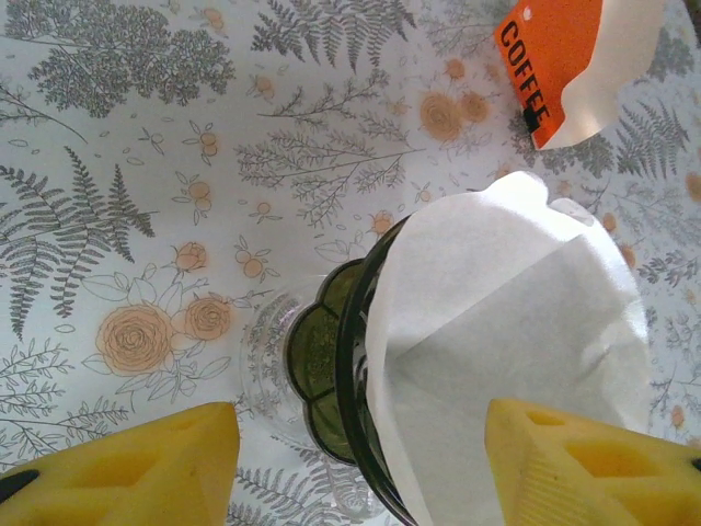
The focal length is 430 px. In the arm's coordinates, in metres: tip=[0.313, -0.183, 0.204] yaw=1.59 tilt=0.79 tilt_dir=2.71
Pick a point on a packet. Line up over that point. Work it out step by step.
Packet: at (564, 60)
Where the gripper would land: (236, 389)
Error right in the picture ≈ 0.236 m
Error up in the picture ≈ 0.254 m
Picture right, in the arm's axes = (cos(yaw), sin(yaw)) = (cos(1.59), sin(1.59)) = (-0.019, 1.000)
Picture up, in the arm's axes = (-sin(yaw), cos(yaw)) = (-1.000, -0.019)
Move = error right × picture right + error up × picture up = 0.236 × (-0.019, 1.000) + 0.254 × (-1.000, -0.019) = (-0.258, 0.231) m
New position = tip + move = (0.313, -0.183) + (-0.258, 0.231) = (0.055, 0.048) m
Length of the move = √((-0.258)² + 0.231²) = 0.346 m
Already lined up (within 0.02 m)? 0.346 ≥ 0.02, so no
